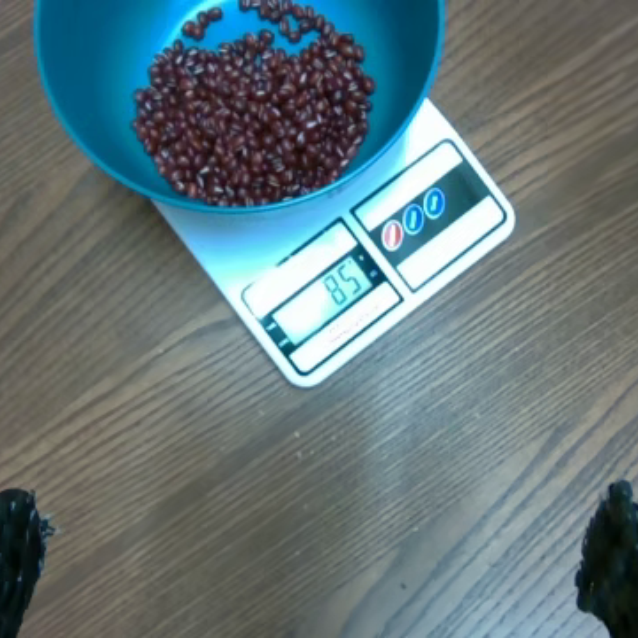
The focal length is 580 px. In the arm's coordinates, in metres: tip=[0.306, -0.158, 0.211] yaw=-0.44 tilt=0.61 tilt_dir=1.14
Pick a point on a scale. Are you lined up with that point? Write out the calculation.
Scale: at (412, 217)
Where the gripper would land if it went straight down: (323, 445)
Error right in the picture ≈ 0.046 m
Error up in the picture ≈ 0.121 m
Picture right, in the arm's axes = (cos(yaw), sin(yaw)) = (cos(-0.44), sin(-0.44)) = (0.905, -0.426)
Picture up, in the arm's axes = (-sin(yaw), cos(yaw)) = (0.426, 0.905)
Move = error right · picture right + error up · picture up = 0.046 · (0.905, -0.426) + 0.121 · (0.426, 0.905) = (0.093, 0.090) m
Target = tip + move = (0.306, -0.158) + (0.093, 0.090) = (0.399, -0.068) m
Distance to move = √(0.093² + 0.090²) = 0.129 m
Lined up (within 0.02 m)? 0.129 ≥ 0.02, so no
